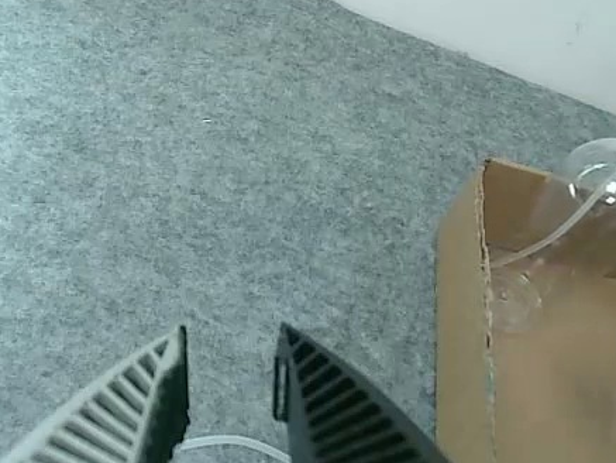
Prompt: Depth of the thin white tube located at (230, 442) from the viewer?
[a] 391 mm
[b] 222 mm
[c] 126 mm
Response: [b] 222 mm

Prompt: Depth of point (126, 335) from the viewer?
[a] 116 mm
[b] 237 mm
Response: [b] 237 mm

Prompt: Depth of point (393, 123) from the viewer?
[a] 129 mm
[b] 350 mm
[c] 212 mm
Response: [b] 350 mm

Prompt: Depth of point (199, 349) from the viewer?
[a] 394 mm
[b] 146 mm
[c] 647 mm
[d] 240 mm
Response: [d] 240 mm

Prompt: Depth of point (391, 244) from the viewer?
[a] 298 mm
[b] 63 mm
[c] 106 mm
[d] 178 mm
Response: [a] 298 mm

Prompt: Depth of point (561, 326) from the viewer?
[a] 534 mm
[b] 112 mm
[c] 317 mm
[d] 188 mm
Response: [c] 317 mm

